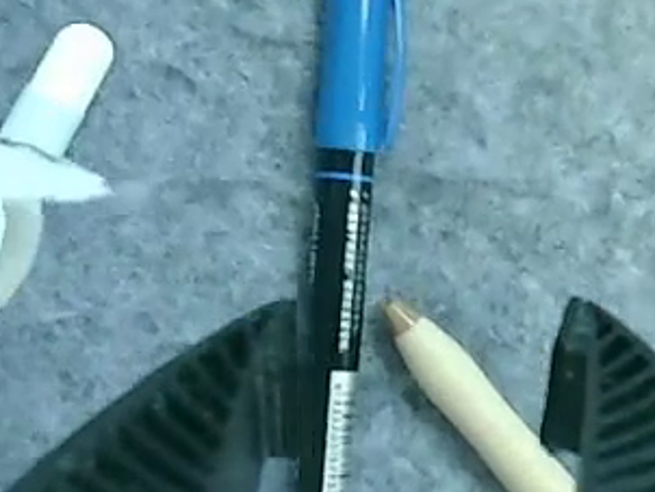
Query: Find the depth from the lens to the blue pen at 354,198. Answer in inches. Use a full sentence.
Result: The blue pen at 354,198 is at a depth of 7.3 inches.
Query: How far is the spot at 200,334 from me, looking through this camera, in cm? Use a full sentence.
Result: Measured from the camera, the spot at 200,334 is 19.3 centimetres away.
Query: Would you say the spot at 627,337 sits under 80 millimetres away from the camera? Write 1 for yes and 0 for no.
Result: 0
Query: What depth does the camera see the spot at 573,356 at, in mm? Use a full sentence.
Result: Measured from the camera, the spot at 573,356 is 120 millimetres away.
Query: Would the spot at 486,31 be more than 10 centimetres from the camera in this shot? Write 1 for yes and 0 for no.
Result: 1
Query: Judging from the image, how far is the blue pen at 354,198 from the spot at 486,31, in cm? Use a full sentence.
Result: The blue pen at 354,198 and the spot at 486,31 sit about 4.5 centimetres from each other.
